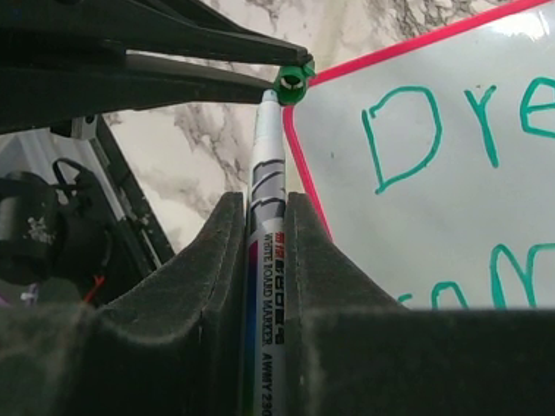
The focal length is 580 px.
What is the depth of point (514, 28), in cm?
27.5
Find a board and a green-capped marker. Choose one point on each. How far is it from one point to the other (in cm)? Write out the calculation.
Board: pixel (549, 151), depth ≈ 27.8 cm
Green-capped marker: pixel (293, 78), depth ≈ 20.4 cm
Gap across the image ≈ 12.8 cm
Depth gap = 27.8 − 20.4 = 7.4 cm
Distance = √(gap across the image² + depth gap²) = √(12.8² + 7.4²) = 14.8 cm
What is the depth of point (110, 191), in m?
0.621
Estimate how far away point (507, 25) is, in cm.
27.6
